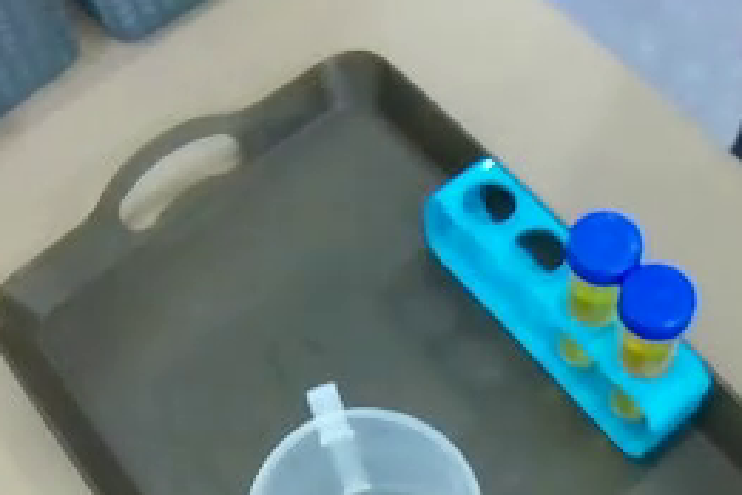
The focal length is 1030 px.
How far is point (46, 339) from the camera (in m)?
0.580
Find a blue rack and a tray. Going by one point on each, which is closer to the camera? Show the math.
Blue rack: pixel (493, 234), depth ≈ 51.3 cm
Tray: pixel (171, 342), depth ≈ 57.2 cm
Depths: 51.3 < 57.2
Closer: blue rack
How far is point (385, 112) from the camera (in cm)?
62.0
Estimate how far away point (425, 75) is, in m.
0.638
